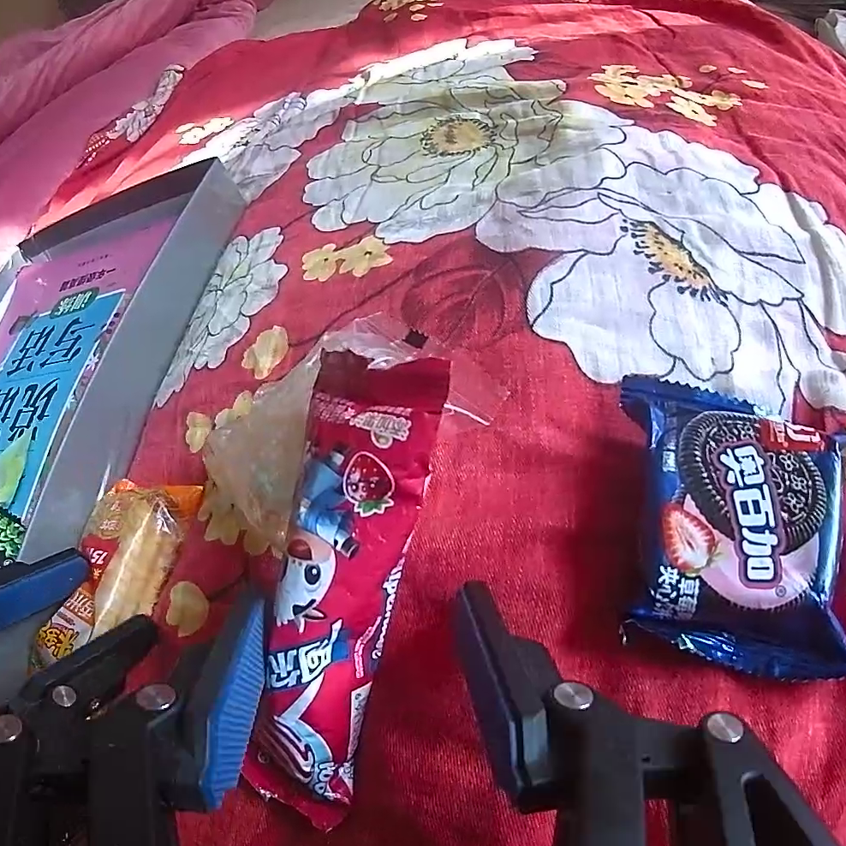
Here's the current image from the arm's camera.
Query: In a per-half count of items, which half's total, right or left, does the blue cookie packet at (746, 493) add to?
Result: Right.
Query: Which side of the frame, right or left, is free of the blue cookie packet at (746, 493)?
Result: Left.
